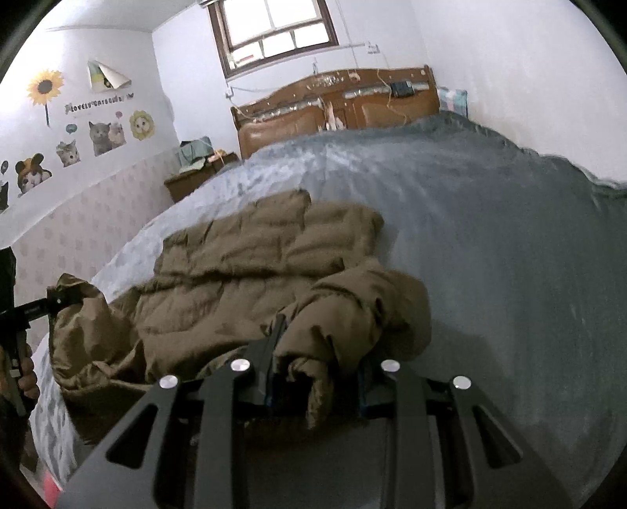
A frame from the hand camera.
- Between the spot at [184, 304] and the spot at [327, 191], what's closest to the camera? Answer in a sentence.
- The spot at [184, 304] is in front.
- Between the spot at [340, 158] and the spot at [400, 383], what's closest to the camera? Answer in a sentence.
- The spot at [400, 383] is in front.
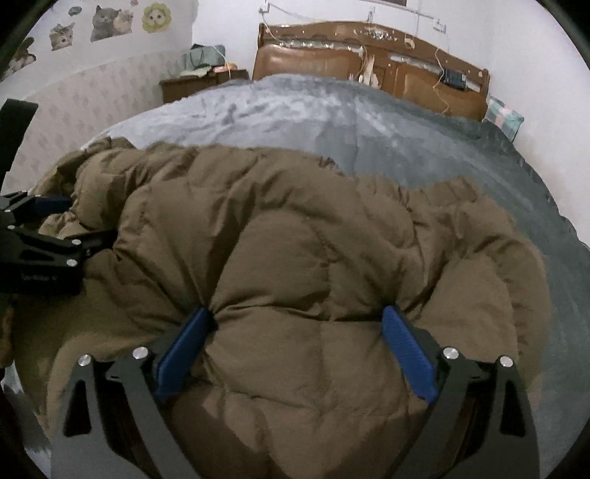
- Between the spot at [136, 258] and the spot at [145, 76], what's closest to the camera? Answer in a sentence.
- The spot at [136, 258] is in front.
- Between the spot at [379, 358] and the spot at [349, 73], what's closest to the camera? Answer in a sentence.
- The spot at [379, 358] is in front.
